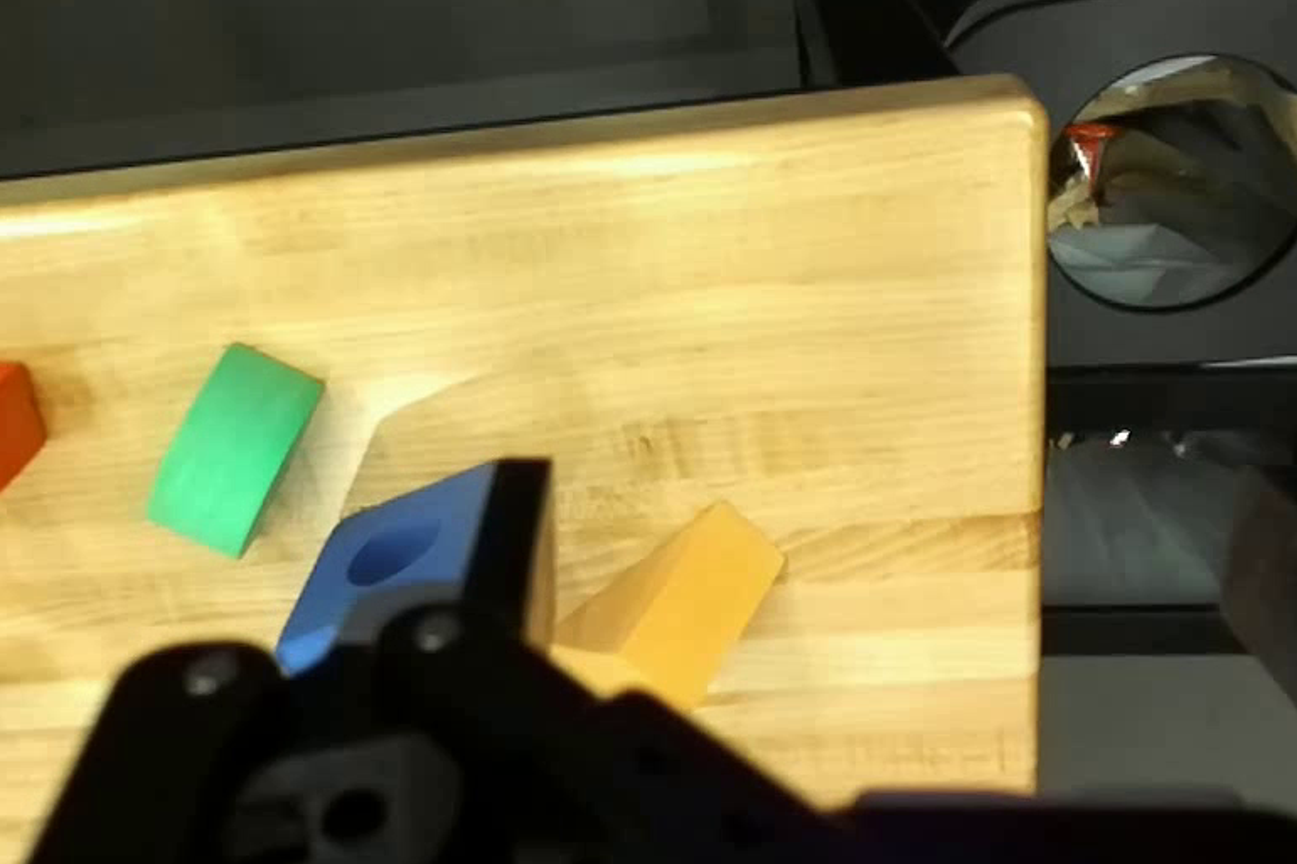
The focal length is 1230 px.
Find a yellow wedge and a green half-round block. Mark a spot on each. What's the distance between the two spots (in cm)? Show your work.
Yellow wedge: pixel (701, 607), depth: about 45.6 cm
Green half-round block: pixel (236, 447), depth: about 43.0 cm
Gap in the image plane: about 17.3 cm
Depth gap = 45.6 - 43.0 = 2.6 cm
Distance = sqrt(gap in the image plane^2 + depth gap^2) = sqrt(17.3^2 + 2.6^2) = 17.5 cm
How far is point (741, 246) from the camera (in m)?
0.423
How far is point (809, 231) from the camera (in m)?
0.419
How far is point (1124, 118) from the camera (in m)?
1.140
